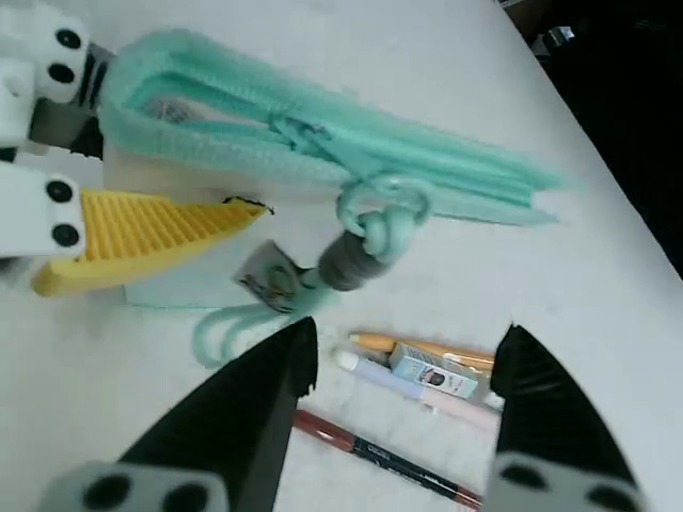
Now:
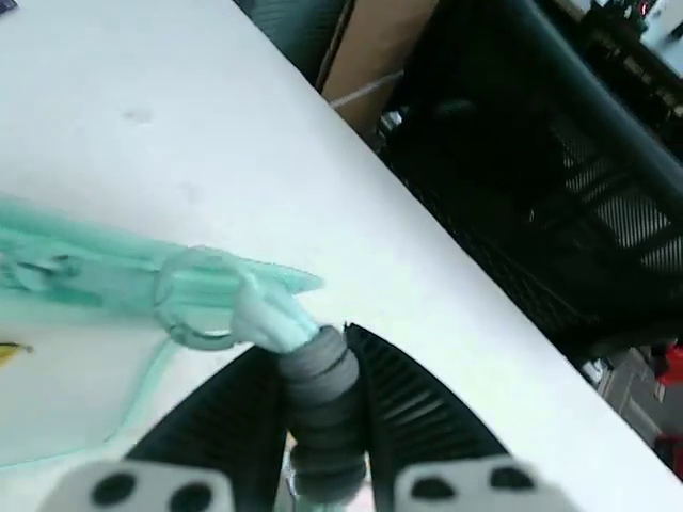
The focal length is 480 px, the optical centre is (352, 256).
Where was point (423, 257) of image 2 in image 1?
[603, 207]
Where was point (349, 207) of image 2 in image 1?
[533, 139]
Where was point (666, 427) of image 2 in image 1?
out of view
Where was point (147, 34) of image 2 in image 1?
out of view
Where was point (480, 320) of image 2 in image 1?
[652, 287]
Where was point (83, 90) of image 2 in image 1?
out of view
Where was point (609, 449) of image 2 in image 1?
out of view
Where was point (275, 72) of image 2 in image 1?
out of view
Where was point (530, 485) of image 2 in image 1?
on the gripper
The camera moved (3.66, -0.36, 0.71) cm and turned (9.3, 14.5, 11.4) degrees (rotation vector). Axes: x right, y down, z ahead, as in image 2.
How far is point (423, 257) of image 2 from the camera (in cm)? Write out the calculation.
Same point in image 1: (603, 207)
Lens distortion: small
With the camera's turn undone = (603, 207) rotated by (-9.3, -14.5, -11.4) degrees = (457, 253)
Parallax in x = 457 - 423 = 34 px
Pixels from centre = 457 - 352 = 105 px
Depth = (focal length · move right - pixels from centre · move ahead) / parallax = (480 · 3.66 - 105 · 0.71) / 34 = (1756.8 - 74.55) / 34 = 1682.25 / 34 = 49.5 cm
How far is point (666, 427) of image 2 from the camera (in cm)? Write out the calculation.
Same point in image 1: out of view, so can't triangulate
Depth by eye ≈ 160.5 cm
